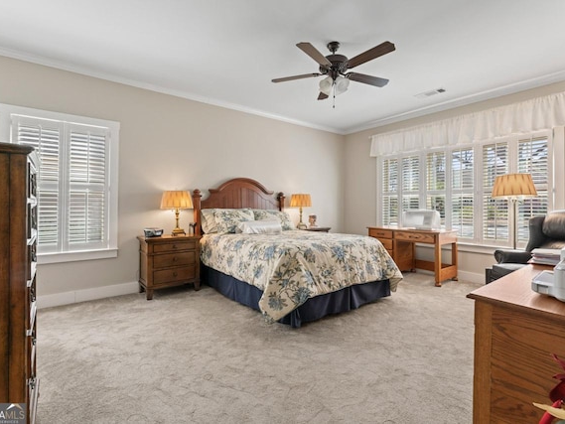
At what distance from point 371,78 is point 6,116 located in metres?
3.71

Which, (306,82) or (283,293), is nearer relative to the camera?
(283,293)

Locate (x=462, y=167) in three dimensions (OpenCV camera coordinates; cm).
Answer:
(269, -67, 455)

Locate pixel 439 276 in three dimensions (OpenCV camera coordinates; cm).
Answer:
(214, 88, 415)

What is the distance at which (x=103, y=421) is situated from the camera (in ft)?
5.13

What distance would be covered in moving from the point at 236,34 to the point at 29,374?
9.34 feet

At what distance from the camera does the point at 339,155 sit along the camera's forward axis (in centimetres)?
624

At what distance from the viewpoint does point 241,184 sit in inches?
188

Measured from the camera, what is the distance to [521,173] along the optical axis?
3.89 meters

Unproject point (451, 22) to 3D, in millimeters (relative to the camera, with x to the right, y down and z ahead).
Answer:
(1441, -1619, 2592)

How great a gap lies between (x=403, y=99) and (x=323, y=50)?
1954 millimetres

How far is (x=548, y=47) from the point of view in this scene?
9.82ft

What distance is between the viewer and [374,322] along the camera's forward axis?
2.86 meters

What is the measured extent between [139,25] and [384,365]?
3384 millimetres

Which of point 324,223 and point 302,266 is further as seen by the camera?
point 324,223

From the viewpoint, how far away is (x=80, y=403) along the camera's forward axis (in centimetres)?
170

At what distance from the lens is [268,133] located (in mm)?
5163

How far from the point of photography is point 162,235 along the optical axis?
3.93 metres

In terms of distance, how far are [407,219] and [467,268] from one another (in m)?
1.08

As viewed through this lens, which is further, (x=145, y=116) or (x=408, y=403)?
(x=145, y=116)

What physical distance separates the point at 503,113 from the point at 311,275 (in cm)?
352

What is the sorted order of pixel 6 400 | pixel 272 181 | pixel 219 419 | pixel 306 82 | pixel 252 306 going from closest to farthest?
pixel 6 400 < pixel 219 419 < pixel 252 306 < pixel 306 82 < pixel 272 181

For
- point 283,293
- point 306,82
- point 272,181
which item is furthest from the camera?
point 272,181
